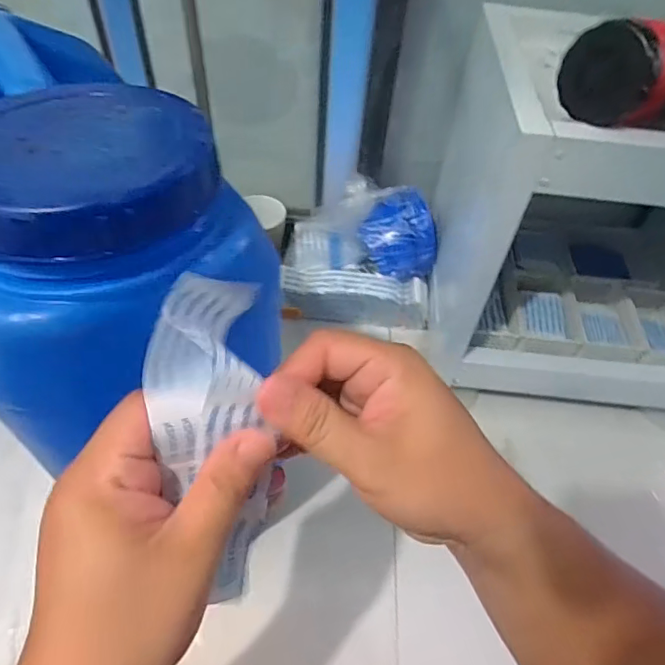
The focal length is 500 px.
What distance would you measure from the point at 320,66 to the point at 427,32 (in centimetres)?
14.1

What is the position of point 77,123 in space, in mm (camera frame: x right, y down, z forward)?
(-121, -99, 236)

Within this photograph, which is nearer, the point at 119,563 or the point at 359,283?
the point at 119,563

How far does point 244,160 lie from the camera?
70.2 centimetres

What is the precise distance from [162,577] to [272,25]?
1.960ft

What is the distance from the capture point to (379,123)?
65.5 cm

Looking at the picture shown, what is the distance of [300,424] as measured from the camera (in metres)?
0.221

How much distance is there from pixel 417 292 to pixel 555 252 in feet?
0.703

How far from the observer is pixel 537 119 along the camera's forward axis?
0.398 meters

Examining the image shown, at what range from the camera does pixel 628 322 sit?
65.0 cm

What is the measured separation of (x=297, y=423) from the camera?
8.71 inches

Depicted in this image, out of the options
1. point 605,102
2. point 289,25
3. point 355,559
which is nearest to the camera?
point 605,102

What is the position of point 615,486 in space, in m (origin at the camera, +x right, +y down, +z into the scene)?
(0.334, 0.182, 0.589)

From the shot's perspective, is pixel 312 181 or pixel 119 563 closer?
pixel 119 563

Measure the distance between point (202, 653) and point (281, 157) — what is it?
597 millimetres

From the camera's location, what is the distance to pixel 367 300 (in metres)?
0.676

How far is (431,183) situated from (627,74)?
15.86 inches

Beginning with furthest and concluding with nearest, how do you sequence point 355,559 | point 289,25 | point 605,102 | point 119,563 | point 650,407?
1. point 650,407
2. point 289,25
3. point 355,559
4. point 605,102
5. point 119,563

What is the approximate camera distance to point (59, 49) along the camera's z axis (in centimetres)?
35.1

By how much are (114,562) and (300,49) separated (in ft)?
1.956

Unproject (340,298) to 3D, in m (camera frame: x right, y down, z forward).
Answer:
(0.011, -0.046, 0.675)

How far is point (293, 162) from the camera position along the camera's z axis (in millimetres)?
708

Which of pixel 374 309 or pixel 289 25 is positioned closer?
pixel 289 25
